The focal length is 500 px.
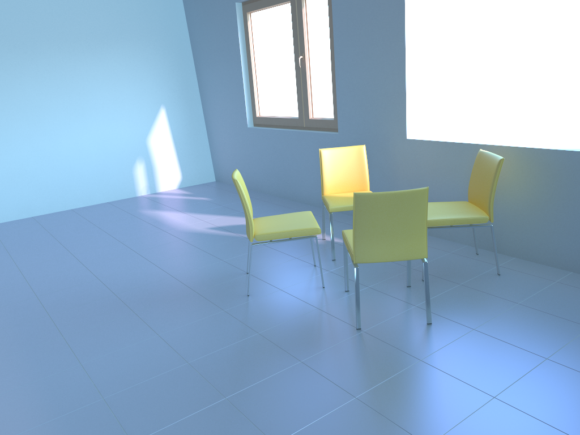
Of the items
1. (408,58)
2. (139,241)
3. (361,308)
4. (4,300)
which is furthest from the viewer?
(139,241)

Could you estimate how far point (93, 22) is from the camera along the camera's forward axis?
5.45 metres

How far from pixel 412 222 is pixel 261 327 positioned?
0.93m

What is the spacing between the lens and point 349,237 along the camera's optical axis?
268 centimetres

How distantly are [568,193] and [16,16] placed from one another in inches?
204

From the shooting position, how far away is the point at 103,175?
5.62 meters

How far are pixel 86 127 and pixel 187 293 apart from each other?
3.21 m

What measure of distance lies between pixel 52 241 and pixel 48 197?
1.18m

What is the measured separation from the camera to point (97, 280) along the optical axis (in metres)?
3.40

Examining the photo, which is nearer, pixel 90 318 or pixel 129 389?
pixel 129 389

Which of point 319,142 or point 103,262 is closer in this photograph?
point 103,262

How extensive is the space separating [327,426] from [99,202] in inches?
179

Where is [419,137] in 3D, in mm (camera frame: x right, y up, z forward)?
(961, 588, 3712)

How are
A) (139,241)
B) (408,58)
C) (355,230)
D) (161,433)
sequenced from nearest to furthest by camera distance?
1. (161,433)
2. (355,230)
3. (408,58)
4. (139,241)

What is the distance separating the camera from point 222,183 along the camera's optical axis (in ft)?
20.4

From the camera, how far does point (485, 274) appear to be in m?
3.01

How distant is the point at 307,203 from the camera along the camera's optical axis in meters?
4.91

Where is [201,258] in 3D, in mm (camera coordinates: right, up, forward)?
(-642, -299, 3661)

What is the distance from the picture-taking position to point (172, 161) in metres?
6.04

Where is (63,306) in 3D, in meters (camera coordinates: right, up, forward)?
(-1.37, -0.54, 3.04)

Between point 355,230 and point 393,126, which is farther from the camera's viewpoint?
point 393,126

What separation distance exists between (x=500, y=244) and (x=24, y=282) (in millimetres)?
3223

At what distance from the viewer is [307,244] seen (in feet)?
12.4
